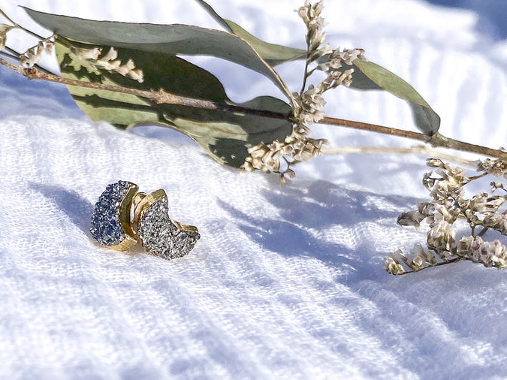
Estimate the physical length of the pair of stud earrings from the picture. (in meters) Number only.
Answer:
0.021
what is distance between the white flower cluster at pixel <306, 100> and the green leaf at pixel <160, 40>
(in meters) Number only.
Answer:
0.033
